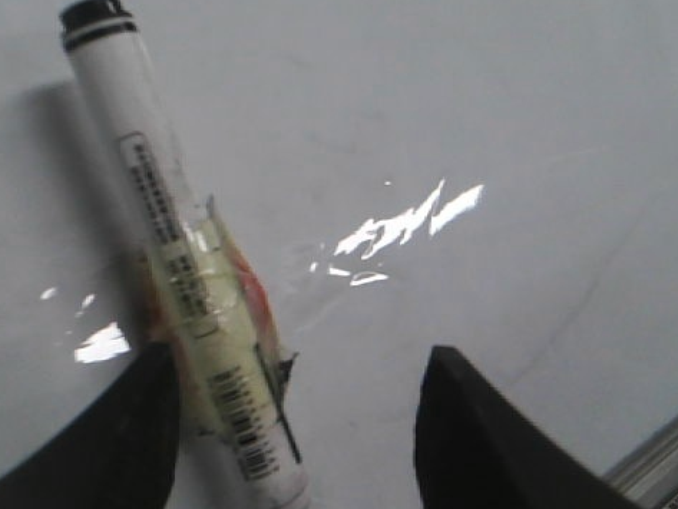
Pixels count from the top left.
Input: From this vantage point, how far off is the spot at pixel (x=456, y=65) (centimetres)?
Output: 21.8 centimetres
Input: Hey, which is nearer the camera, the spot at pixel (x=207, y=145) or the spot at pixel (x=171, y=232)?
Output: The spot at pixel (x=171, y=232)
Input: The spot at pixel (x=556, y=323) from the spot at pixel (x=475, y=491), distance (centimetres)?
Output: 15.3 centimetres
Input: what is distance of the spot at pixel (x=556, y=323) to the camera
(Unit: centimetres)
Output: 23.4 centimetres
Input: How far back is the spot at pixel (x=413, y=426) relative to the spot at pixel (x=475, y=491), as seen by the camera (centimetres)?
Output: 10.6 centimetres
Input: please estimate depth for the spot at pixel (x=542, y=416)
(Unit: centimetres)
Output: 22.8 centimetres
